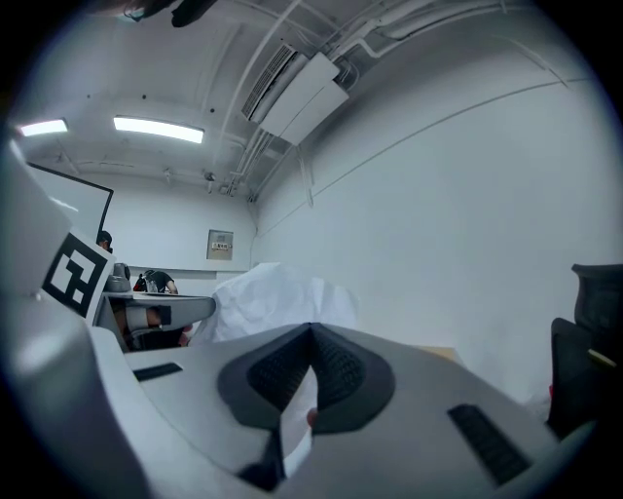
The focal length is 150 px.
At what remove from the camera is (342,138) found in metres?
1.390

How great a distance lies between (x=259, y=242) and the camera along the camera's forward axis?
9.170ft

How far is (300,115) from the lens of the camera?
1289 mm

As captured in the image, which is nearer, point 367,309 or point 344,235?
point 367,309

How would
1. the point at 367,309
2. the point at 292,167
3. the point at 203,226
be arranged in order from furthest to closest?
the point at 203,226, the point at 292,167, the point at 367,309

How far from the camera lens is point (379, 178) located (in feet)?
3.490

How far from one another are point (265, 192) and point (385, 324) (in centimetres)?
295.2

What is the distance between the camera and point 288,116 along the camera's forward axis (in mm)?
1287

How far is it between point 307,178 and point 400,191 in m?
1.204

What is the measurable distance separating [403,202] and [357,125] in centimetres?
102.9

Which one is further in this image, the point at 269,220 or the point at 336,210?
the point at 269,220

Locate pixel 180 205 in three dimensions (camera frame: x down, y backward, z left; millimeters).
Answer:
(-855, -2211, 2594)

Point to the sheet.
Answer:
(272,297)

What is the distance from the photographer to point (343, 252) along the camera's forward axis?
130.2cm

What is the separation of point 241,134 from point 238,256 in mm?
2184

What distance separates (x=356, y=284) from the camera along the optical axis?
116.9 cm

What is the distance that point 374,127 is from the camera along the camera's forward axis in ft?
3.576

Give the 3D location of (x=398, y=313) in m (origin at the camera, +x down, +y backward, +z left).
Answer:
(0.442, -0.885, -0.581)
